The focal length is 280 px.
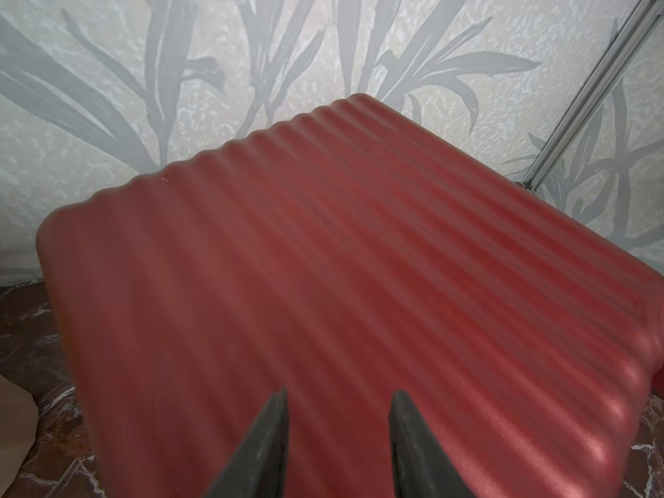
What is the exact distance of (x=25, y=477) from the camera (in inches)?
12.88

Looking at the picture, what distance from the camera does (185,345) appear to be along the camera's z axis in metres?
0.17

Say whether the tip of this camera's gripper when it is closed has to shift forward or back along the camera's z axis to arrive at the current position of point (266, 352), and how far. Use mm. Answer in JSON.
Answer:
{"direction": "forward", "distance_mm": 78}

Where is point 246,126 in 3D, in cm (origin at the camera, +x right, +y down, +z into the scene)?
(-12.9, -17.3, 42.6)

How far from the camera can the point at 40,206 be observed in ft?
1.38

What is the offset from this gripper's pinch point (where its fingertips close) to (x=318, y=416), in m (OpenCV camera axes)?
(-0.010, 0.037, 0.060)

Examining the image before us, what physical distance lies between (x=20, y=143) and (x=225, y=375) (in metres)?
0.42

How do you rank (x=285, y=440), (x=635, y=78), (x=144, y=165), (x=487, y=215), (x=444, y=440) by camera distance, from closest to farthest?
1. (x=285, y=440)
2. (x=444, y=440)
3. (x=487, y=215)
4. (x=144, y=165)
5. (x=635, y=78)

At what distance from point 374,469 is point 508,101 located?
62.4 centimetres

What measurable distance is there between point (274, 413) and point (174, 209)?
206 millimetres

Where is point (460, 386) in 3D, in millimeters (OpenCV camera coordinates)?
(77, 78, 167)

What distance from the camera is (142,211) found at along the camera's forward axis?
0.23 metres

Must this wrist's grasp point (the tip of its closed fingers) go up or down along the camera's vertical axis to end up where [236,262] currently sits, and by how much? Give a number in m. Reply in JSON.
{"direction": "up", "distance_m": 0.040}

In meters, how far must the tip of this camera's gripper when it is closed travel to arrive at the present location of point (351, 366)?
0.08

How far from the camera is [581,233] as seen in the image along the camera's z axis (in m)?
0.24

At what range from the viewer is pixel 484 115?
1.765 feet

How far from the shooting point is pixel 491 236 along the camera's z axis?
237mm

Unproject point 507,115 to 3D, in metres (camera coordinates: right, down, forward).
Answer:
(0.357, -0.253, 0.556)

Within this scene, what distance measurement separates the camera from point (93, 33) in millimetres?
306

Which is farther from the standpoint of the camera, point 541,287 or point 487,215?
point 487,215

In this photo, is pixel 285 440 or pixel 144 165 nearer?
pixel 285 440

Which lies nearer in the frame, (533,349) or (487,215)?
(533,349)

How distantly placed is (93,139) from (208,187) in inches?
10.01

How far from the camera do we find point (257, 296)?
0.639 ft

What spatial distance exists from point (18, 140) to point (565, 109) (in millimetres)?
935

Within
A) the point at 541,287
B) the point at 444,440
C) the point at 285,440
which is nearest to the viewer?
the point at 285,440

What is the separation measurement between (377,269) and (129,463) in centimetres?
17.5
